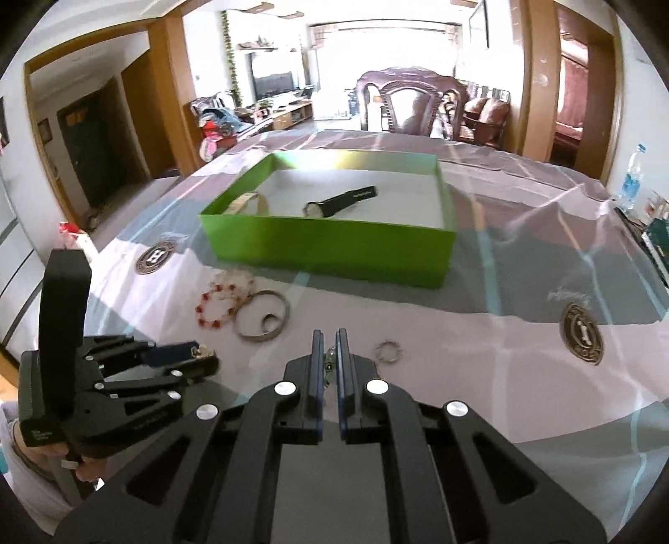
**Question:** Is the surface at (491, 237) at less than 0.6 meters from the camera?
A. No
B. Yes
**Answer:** B

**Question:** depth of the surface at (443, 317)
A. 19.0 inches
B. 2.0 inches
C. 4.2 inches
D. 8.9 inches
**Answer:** D

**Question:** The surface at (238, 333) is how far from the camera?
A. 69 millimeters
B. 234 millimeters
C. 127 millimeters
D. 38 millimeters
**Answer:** B

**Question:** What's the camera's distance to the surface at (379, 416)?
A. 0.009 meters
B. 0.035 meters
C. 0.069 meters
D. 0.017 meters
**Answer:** C

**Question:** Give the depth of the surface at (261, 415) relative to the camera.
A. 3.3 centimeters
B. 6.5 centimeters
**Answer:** B

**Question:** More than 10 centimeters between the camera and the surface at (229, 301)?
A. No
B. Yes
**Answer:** B

